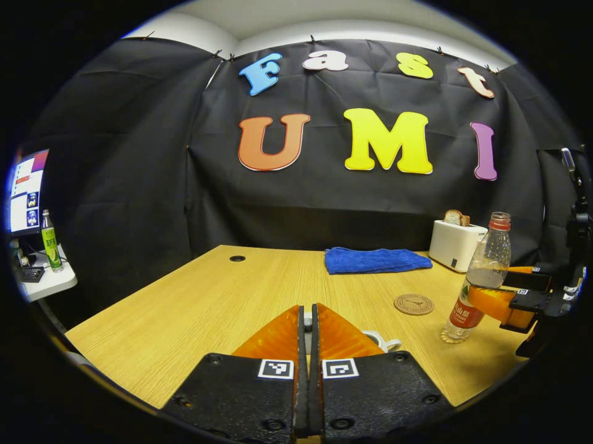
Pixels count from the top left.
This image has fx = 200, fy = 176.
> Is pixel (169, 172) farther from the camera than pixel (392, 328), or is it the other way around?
pixel (169, 172)
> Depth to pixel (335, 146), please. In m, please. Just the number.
0.699
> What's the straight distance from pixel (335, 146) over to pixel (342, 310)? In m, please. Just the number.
0.645
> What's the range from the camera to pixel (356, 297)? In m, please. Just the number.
0.393
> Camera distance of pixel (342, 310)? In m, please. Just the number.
0.341
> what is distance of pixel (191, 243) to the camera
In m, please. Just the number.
0.828
